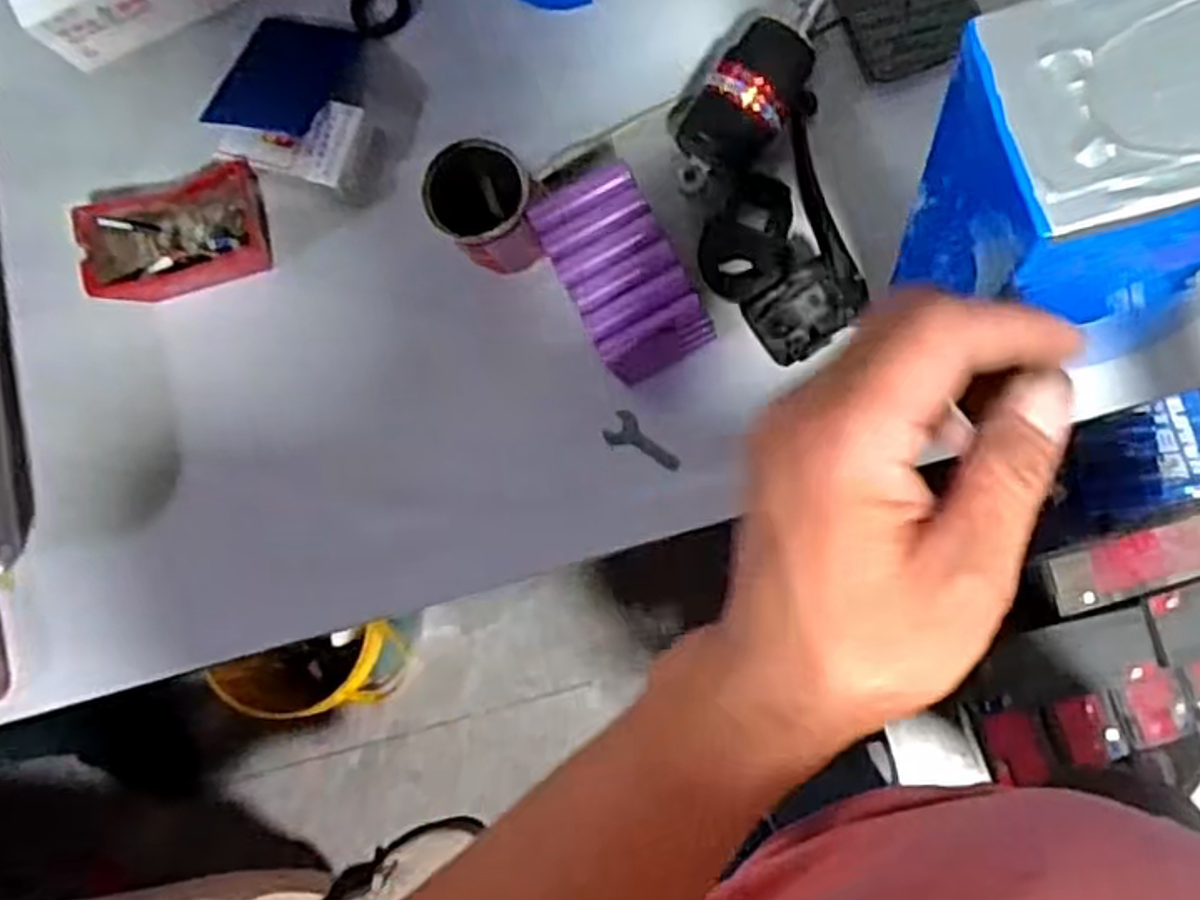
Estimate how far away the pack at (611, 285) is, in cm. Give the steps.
Endpoints: (561, 178), (665, 369)
True span ≈ 13.1 cm
Apparent span = sqrt((665 - 561)^2 + (369 - 178)^2) = 217 px
Focal length ≈ 1020 px
Distance from the camera = focal length * true span / apparent span = 1020 * 13.1 / 217 = 61.6 cm
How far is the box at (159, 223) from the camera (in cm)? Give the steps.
Endpoints: (78, 264), (267, 215)
True span ≈ 12.6 cm
Apparent span = sqrt((267 - 78)^2 + (264 - 215)^2) = 195 px
Distance from the camera = focal length * true span / apparent span = 1020 * 12.6 / 195 = 65.9 cm
